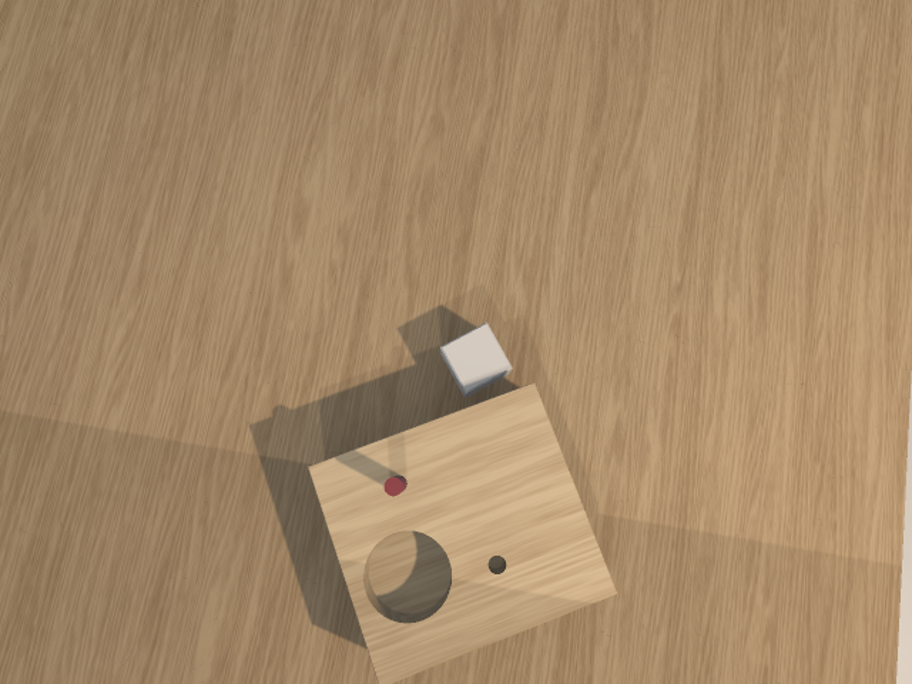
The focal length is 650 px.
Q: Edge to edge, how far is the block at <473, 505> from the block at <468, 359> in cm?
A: 1.0
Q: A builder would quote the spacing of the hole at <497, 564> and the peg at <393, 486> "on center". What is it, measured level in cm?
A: 7.7
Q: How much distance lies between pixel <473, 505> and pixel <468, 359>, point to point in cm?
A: 9.5
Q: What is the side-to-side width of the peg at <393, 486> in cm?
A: 1.1
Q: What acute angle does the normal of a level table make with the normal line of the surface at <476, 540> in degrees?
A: 0
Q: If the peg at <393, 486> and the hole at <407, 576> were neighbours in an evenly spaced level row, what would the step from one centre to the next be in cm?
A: 5.5
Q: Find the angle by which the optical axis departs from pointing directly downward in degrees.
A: 10
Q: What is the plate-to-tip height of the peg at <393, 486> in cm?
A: 3.5
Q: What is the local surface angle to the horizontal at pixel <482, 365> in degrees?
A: 0
